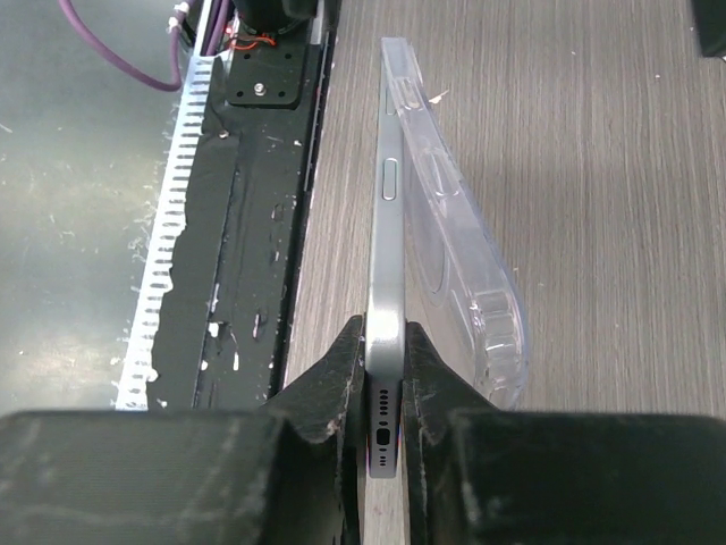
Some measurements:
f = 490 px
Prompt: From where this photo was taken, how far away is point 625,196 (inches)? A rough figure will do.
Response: 15 in

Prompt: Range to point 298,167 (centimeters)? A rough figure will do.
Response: 44 cm

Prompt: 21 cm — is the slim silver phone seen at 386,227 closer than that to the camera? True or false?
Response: True

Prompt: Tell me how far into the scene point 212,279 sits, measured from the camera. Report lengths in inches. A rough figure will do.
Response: 17 in

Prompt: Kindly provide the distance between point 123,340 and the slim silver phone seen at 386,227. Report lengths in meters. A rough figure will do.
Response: 0.38 m

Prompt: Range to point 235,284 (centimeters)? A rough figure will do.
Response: 42 cm

